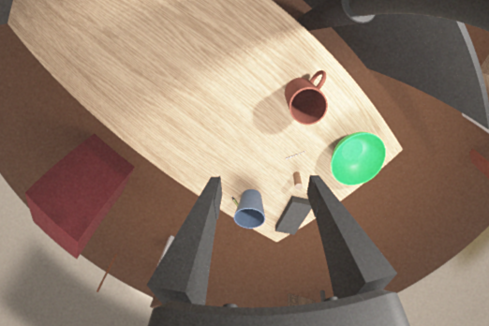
Side of the mug seen at (306, 98) with respect to the end effector: left or right?
For the mug seen at (306, 98), it's right.
Side of the cylinder with respect to the end effector: left or right?
For the cylinder, it's right.
Side of the spot at (248, 126) with respect to the end effector: left or right?
For the spot at (248, 126), it's left.
Side of the spot at (235, 110) with respect to the end effector: left or right?
For the spot at (235, 110), it's left.
